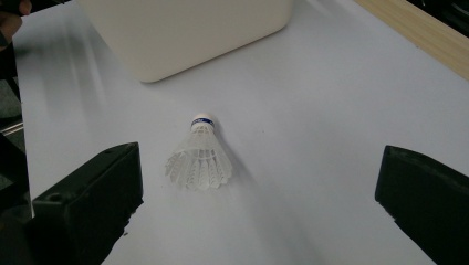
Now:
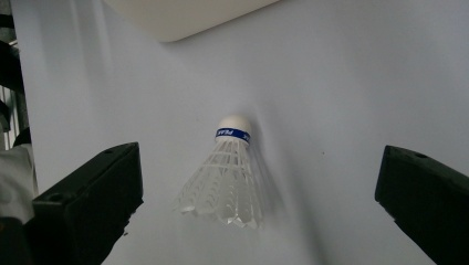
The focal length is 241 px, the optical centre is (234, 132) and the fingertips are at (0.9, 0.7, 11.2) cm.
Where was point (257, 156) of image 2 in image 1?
[221, 139]
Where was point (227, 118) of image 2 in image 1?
[197, 115]
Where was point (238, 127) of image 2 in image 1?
[206, 117]
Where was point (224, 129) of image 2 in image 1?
[197, 120]
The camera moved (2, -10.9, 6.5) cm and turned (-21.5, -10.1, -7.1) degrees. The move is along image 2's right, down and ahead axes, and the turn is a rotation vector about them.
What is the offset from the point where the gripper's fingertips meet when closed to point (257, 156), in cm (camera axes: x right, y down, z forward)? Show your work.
Match in image 1: (221, 139)
Lens distortion: small
Corrected for the turn = (221, 139) rotated by (21.5, 10.1, 7.1) degrees = (270, 46)
Shift in y = 46 - 156 = -110 px
Pixels from centre = 46 - 132 = -86 px
Depth = (focal length * move down - pixels from centre * move ahead) / shift = (241 * (-10.9) - (-86) * 6.5) / (-110) = (-2626.9 - (-559)) / (-110) = -2067.9 / (-110) = 18.8 cm
Right of the camera = (x - centre x) * depth / focal length = (257 - 234) * 18.8 / 241 = 1.8 cm
Down from the camera = (y - centre y) * depth / focal length = (156 - 132) * 18.8 / 241 = 1.9 cm
Offset = (right, down, depth) - fingertips = (1.8, 1.9, 18.8) - (0.9, 0.7, 11.2) = (0.9, 1.2, 7.6) cm
Between the fingers? no
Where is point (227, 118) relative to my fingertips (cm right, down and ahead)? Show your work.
Match in image 1: (197, 115)
Lens distortion: small
Corrected for the turn = (197, 115) rotated by (21.5, 10.1, 7.1) degrees = (247, 15)
Shift in y = 15 - 118 = -103 px
Pixels from centre = 15 - 132 = -117 px
Depth = (focal length * move down - pixels from centre * move ahead) / shift = (241 * (-10.9) - (-117) * 6.5) / (-103) = (-2626.9 - (-760.5)) / (-103) = -1866.4 / (-103) = 18.1 cm
Right of the camera = (x - centre x) * depth / focal length = (227 - 234) * 18.1 / 241 = -0.5 cm
Down from the camera = (y - centre y) * depth / focal length = (118 - 132) * 18.1 / 241 = -1.1 cm
Offset = (right, down, depth) - fingertips = (-0.5, -1.1, 18.1) - (0.9, 0.7, 11.2) = (-1.4, -1.8, 6.9) cm
Between the fingers? no
